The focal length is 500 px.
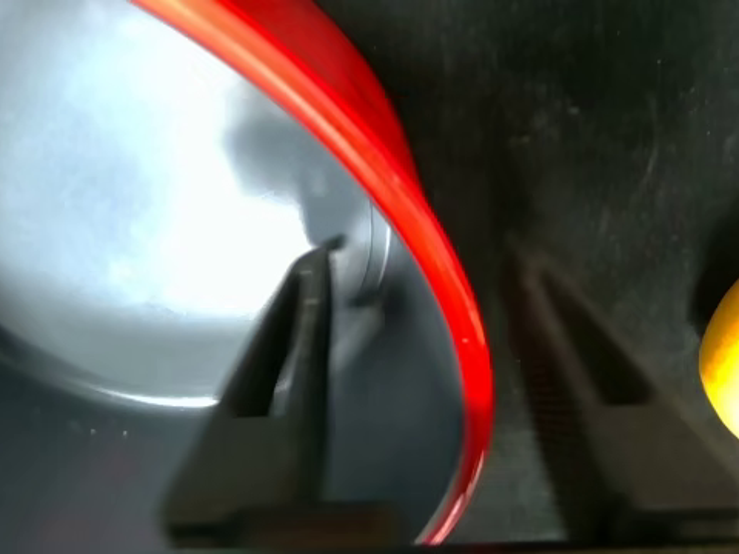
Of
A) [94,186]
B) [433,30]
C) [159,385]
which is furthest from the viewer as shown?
[159,385]

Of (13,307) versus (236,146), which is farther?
(13,307)

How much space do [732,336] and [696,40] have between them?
69 mm

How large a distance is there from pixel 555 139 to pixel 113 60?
0.321 feet

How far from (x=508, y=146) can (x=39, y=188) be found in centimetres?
11.3

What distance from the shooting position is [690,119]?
111mm

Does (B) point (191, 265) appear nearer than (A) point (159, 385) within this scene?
Yes

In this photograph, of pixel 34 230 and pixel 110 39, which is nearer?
pixel 110 39

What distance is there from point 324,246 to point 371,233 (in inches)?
0.49

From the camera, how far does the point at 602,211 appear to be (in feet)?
0.405

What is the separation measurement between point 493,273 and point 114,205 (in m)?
0.098

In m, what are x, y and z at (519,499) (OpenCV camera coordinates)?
(0.059, 0.088, 0.194)

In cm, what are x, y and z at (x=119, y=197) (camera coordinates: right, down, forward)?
(-6.1, -1.9, 12.2)

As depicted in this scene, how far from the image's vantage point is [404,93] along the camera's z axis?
0.346 feet

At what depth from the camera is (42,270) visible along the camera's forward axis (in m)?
0.130

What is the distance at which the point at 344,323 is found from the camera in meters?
0.134

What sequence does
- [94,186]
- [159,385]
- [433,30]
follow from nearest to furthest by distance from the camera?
[433,30], [94,186], [159,385]

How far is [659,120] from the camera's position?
111 mm

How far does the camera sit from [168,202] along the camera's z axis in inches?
4.81

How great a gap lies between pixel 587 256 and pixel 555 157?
3.1 centimetres

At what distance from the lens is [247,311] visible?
5.39 inches

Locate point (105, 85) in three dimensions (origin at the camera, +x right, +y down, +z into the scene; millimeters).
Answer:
(-57, -42, 107)

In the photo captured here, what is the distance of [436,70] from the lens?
103 mm
